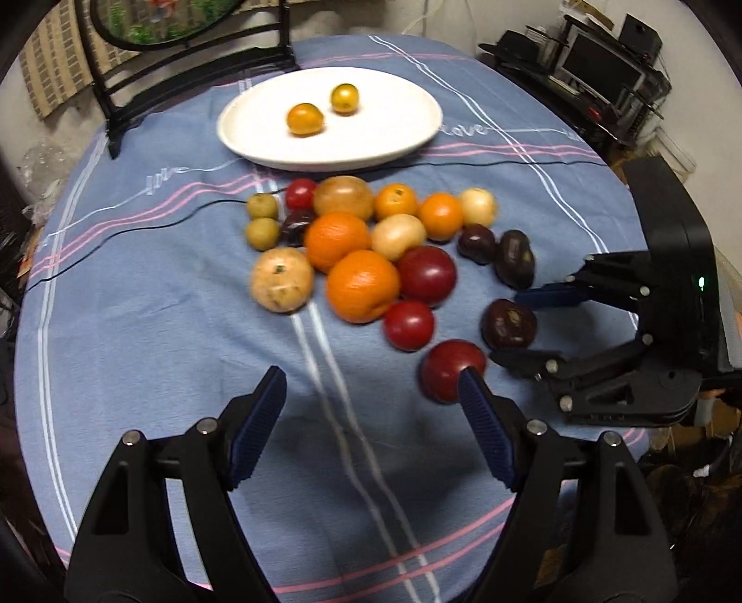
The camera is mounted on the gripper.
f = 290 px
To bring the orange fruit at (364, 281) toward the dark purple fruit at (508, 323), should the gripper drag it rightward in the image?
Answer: yes
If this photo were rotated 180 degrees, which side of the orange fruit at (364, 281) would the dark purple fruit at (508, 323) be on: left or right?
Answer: left
